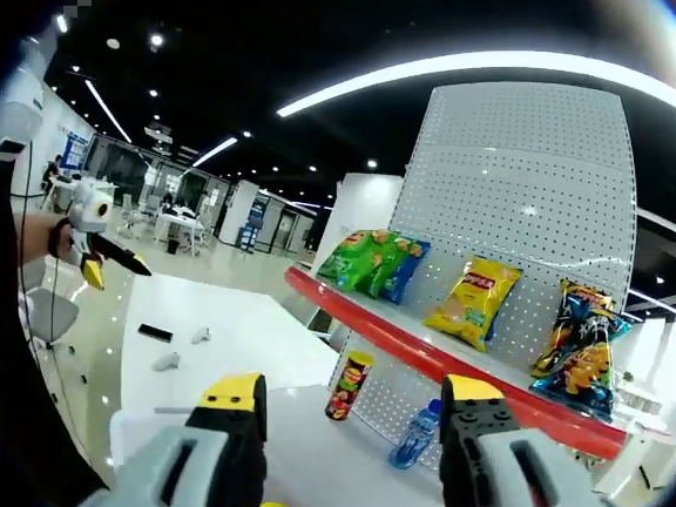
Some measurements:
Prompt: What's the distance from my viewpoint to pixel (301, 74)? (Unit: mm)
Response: roughly 2070 mm

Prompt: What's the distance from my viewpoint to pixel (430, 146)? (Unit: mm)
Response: roughly 717 mm

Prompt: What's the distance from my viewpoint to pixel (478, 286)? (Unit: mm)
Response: roughly 405 mm

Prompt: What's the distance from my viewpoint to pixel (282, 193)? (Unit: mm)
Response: roughly 6498 mm

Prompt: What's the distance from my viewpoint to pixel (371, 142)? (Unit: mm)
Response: roughly 3100 mm

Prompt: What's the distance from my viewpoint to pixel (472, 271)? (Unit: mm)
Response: roughly 436 mm

